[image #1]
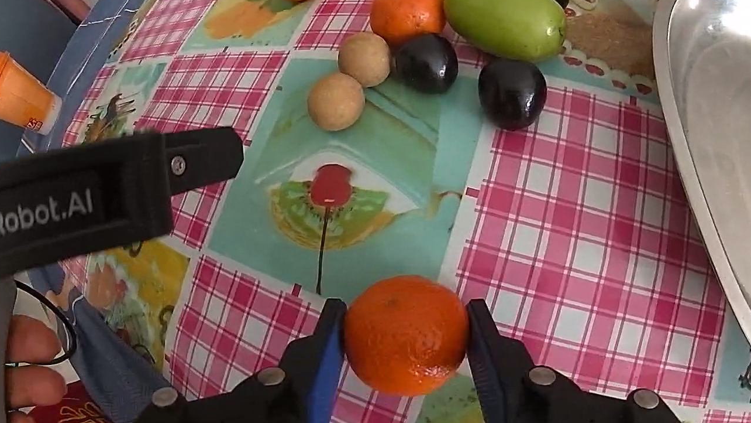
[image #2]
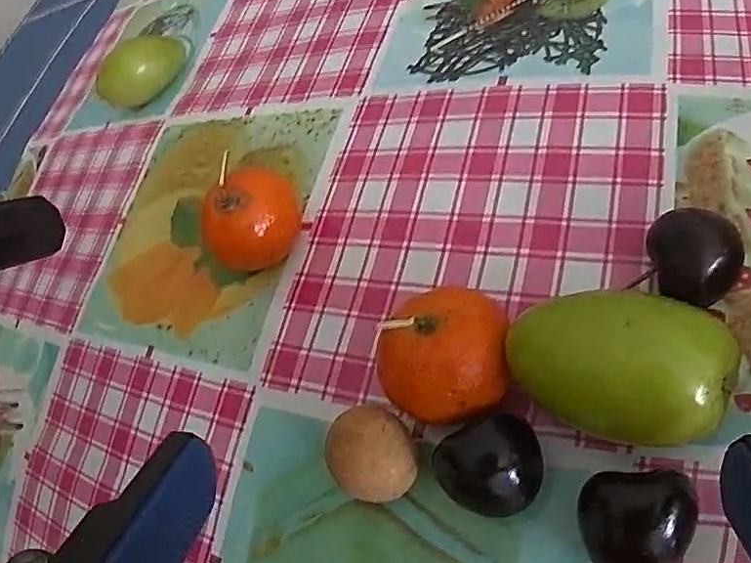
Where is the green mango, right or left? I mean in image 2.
Right.
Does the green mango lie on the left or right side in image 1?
Right.
